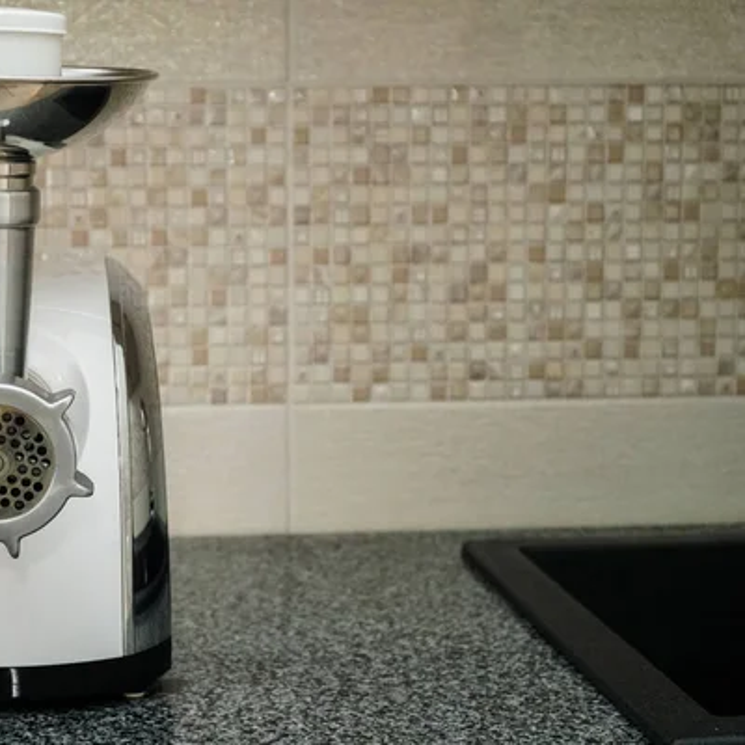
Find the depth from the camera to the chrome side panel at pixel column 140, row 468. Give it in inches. roughly 44.4 in
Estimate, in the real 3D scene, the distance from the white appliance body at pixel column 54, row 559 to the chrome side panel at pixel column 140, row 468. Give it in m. roughly 0.059 m
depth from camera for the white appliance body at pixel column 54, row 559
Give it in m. roughly 1.104 m
